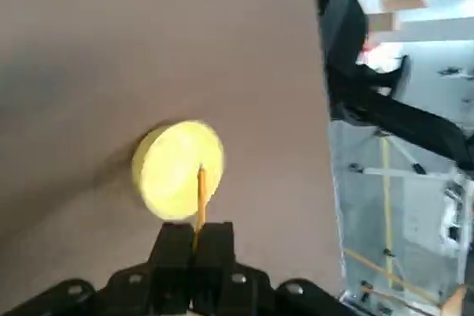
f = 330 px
The yellow cup — depth? Answer in mm. Number only. -> 435
Quick one: is the yellow cup under 280 millimetres wide? Write 1 for yes and 0 for no. -> 1
